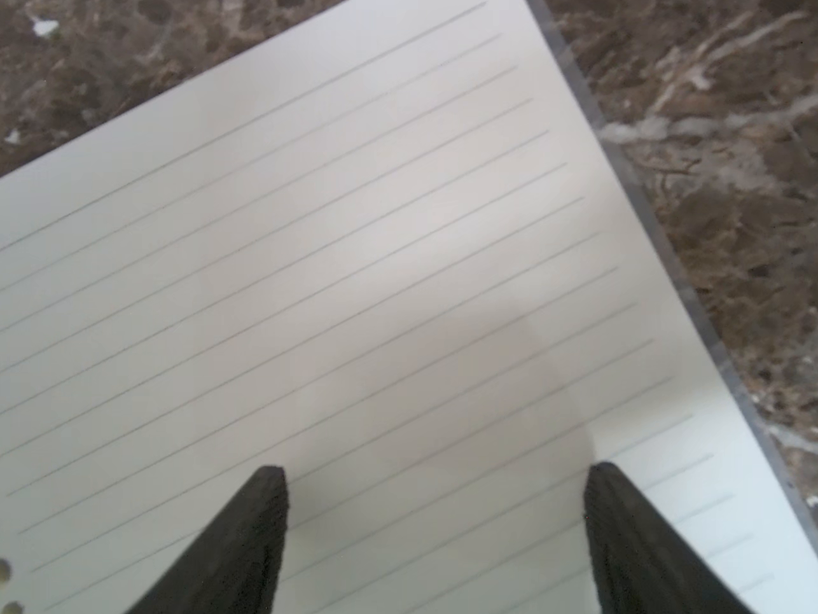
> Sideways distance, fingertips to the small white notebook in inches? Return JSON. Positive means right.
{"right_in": -1.0}
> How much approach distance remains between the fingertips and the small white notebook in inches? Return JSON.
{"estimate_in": 1.4}
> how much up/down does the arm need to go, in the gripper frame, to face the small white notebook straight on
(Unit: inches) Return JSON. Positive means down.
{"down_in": -1.3}
